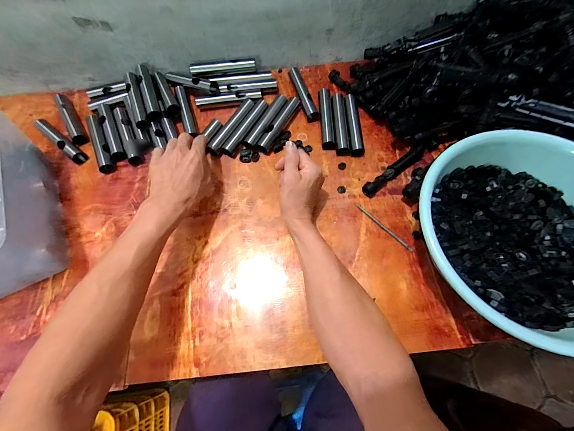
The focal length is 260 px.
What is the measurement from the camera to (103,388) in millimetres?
259

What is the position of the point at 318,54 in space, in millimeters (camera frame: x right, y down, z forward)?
(70, -359, 577)

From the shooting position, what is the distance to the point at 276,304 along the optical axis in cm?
40.2

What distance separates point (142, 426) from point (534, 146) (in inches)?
44.27

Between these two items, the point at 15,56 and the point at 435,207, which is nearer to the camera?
the point at 435,207

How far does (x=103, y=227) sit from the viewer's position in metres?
0.46

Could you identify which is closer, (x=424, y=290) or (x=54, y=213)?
(x=424, y=290)

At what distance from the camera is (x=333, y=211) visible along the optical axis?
17.87 inches

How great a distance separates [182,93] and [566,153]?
67.5cm

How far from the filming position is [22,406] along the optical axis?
209mm

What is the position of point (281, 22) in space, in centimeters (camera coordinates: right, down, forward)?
(-1.0, -37.9, 50.9)

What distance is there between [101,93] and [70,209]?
274 mm

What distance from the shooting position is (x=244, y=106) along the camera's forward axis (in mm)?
532

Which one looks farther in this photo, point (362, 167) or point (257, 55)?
point (257, 55)

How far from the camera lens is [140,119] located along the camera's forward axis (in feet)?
1.64

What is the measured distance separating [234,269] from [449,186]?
0.37 meters

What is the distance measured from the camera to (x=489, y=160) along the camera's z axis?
42.0 centimetres

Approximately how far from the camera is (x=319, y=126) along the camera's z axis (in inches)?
20.54

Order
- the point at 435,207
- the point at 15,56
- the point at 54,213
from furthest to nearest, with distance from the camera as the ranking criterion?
the point at 15,56 → the point at 54,213 → the point at 435,207

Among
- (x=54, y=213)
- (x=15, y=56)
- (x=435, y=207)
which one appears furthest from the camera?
(x=15, y=56)

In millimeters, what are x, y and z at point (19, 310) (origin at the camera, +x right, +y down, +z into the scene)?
(-419, 148, 405)

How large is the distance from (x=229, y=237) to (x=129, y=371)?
238 millimetres

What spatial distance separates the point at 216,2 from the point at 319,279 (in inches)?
20.39
